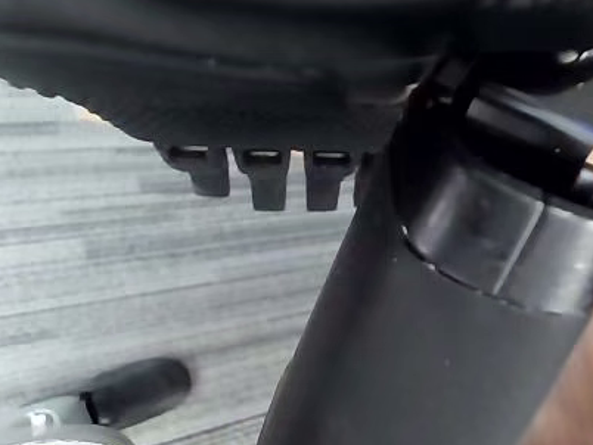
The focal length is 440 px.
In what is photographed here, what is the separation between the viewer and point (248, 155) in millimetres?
120

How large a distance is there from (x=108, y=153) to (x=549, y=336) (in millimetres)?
643

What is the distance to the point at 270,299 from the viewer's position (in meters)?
0.618

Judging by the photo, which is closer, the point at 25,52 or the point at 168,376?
the point at 25,52

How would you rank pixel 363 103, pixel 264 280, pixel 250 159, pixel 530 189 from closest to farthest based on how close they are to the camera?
pixel 530 189 → pixel 363 103 → pixel 250 159 → pixel 264 280

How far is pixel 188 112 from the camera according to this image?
0.073m

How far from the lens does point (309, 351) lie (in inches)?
2.31

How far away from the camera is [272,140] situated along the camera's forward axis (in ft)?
0.296

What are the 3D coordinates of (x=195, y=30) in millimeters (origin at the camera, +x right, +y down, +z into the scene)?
(-10, -19, 46)

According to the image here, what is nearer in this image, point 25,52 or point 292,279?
point 25,52

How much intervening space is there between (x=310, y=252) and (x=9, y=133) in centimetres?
41.0

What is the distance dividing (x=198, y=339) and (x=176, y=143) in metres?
0.522

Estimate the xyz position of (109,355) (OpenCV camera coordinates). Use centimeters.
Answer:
(-22.8, 16.5, 54.6)

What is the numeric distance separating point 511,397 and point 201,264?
0.580 meters

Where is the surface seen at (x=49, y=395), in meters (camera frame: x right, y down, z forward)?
(-0.286, 0.202, 0.518)

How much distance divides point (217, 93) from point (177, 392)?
21.53 inches

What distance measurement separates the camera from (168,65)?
54 millimetres

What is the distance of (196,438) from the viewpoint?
540 mm

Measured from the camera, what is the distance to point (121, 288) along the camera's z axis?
57.3 centimetres

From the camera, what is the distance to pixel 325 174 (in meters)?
0.121

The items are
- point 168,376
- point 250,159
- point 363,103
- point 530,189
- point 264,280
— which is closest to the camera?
point 530,189

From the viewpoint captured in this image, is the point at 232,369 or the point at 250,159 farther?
the point at 232,369

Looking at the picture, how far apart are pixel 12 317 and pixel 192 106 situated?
22.63 inches
